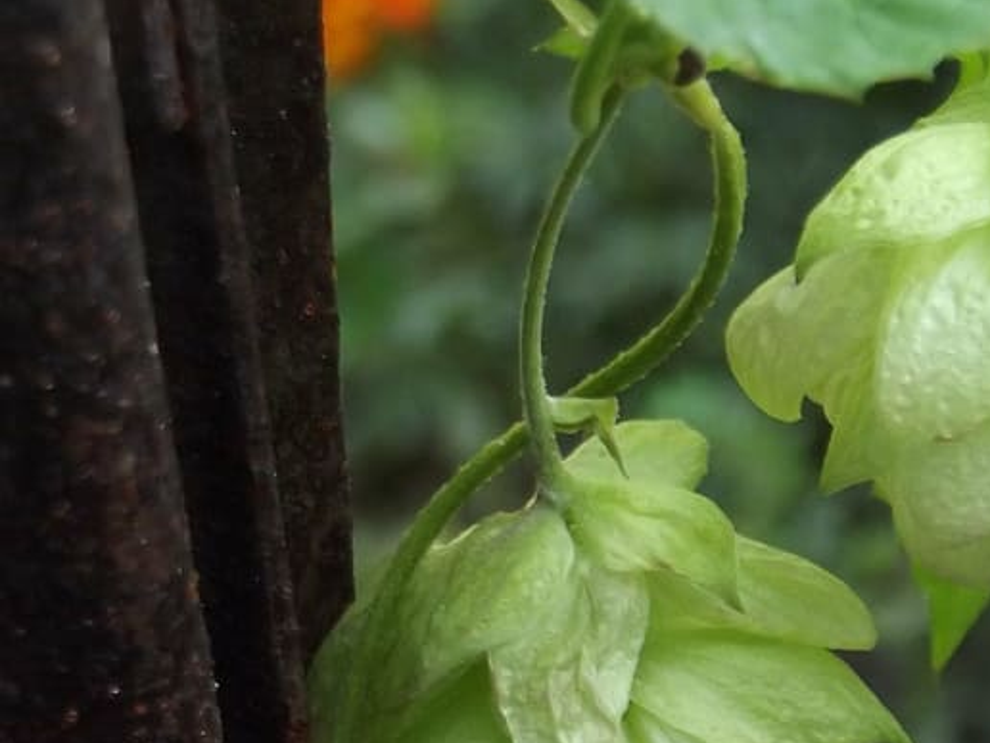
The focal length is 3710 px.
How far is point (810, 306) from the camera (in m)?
0.21
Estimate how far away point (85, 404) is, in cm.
18.1
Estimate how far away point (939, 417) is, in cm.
20.2
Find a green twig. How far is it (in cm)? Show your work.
Position in the image: (553, 227)
Endpoints: (547, 494), (612, 4)
Span in pixels = √((612 − 547)² + (494 − 4)²) = 494 px
Physical span ≈ 2.6 cm
Distance from the camera = focal length × physical span / span in pixels = 3710 × 2.6 / 494 = 19.5 cm
